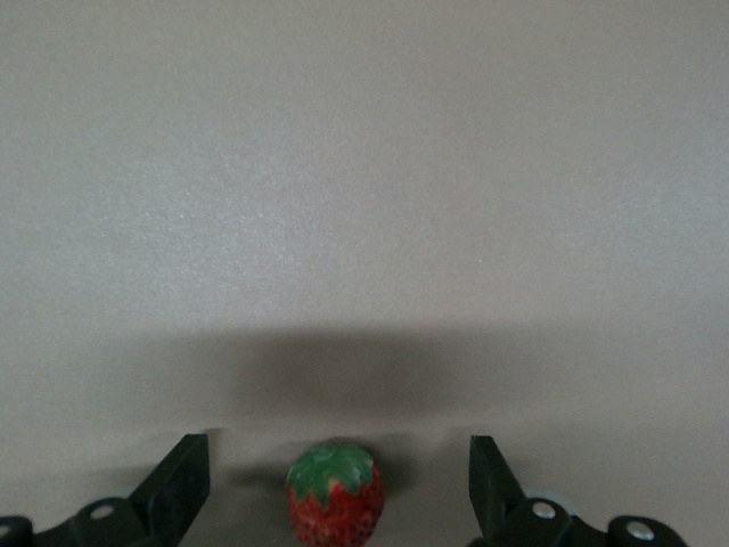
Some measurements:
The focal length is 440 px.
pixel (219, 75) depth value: 0.156 meters.
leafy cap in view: Yes.
